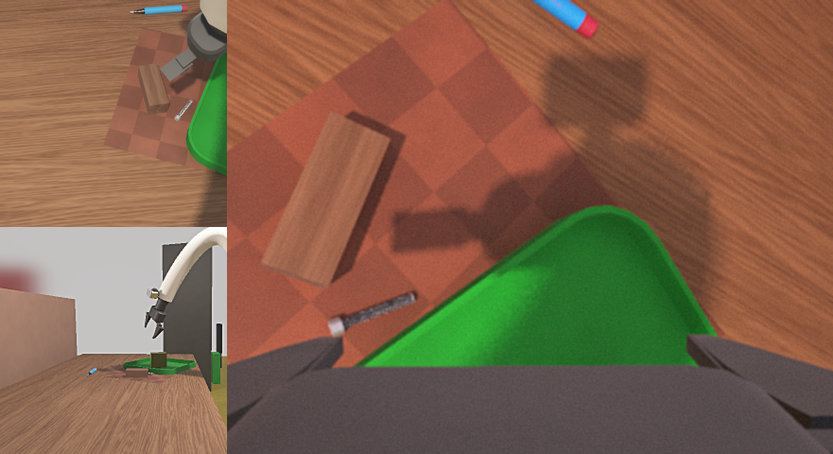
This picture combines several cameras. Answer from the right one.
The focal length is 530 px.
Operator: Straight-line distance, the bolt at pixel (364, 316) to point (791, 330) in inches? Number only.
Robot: 12.5
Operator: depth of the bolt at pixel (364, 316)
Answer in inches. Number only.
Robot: 10.8
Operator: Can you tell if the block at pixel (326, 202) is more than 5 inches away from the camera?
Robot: yes
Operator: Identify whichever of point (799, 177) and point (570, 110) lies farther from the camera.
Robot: point (799, 177)
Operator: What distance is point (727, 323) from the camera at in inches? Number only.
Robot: 15.2
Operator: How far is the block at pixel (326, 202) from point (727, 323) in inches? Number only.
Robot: 11.3
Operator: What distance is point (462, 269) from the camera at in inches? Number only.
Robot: 12.1
